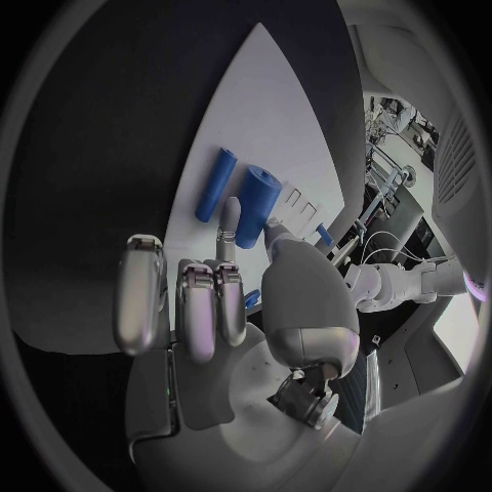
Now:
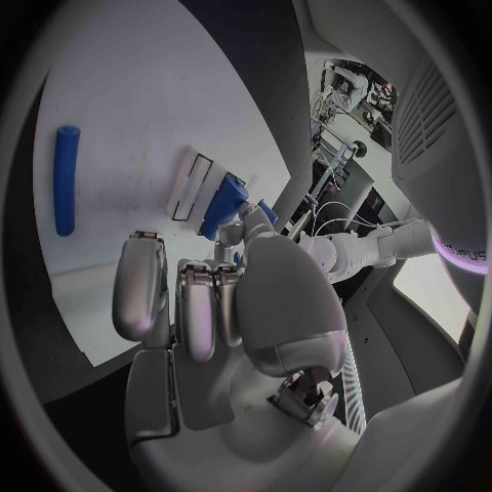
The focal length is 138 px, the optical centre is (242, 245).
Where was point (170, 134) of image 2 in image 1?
[277, 170]
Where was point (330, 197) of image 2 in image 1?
[379, 224]
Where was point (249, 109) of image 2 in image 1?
[324, 153]
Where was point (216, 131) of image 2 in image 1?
[302, 170]
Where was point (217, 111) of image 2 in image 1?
[305, 156]
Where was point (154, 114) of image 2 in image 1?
[271, 154]
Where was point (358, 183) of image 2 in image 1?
[408, 212]
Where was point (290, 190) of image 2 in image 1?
[343, 216]
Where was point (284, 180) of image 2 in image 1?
[339, 207]
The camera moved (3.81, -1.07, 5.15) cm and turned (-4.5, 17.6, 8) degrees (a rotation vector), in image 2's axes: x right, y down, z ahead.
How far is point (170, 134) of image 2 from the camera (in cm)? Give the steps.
Match in image 1: (277, 170)
Lens distortion: too large to triangulate
Estimated depth: about 8.1 cm
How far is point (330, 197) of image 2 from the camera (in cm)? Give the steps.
Match in image 1: (379, 224)
Lens distortion: too large to triangulate
Estimated depth: about 128.3 cm
